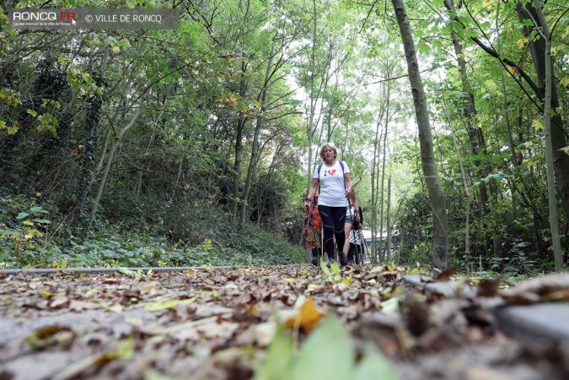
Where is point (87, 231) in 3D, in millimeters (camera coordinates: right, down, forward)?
(-4881, 1033, 8977)

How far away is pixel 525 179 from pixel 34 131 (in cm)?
1321

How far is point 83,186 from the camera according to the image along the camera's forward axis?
9469mm

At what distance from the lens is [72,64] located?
6.30m

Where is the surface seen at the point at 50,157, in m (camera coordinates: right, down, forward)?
(-6.64, -0.92, 10.32)

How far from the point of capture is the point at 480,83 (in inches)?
305

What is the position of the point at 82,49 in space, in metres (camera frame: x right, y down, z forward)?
(-5.86, -4.07, 10.52)

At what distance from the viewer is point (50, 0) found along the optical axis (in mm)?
6762

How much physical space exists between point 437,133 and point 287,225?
15.7 meters

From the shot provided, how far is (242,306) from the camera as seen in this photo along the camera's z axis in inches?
71.9

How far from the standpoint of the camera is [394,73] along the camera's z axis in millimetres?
18203

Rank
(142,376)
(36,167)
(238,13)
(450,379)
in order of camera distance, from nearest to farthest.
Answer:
(450,379), (142,376), (36,167), (238,13)

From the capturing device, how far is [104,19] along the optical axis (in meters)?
8.13

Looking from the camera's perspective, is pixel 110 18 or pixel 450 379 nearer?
pixel 450 379

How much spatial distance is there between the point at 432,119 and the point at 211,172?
919 cm

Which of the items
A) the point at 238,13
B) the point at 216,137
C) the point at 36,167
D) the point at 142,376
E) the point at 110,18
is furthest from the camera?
the point at 216,137

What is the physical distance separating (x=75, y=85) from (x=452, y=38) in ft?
29.8

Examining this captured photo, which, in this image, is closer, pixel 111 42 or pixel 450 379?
pixel 450 379

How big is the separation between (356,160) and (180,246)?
1626cm

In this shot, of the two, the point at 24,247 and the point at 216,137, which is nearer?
the point at 24,247

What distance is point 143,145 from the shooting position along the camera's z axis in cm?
1343

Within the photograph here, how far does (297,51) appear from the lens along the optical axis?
18.2 meters

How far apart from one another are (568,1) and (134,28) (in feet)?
27.7
